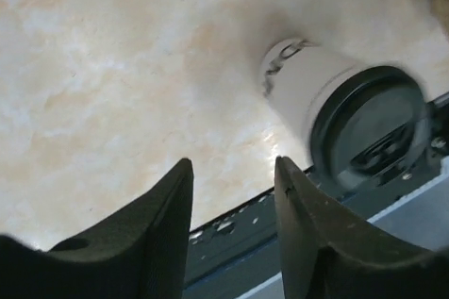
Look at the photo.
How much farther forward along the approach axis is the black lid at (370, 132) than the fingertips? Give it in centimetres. 7.4 cm
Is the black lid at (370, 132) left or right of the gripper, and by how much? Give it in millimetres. Right by 85 mm
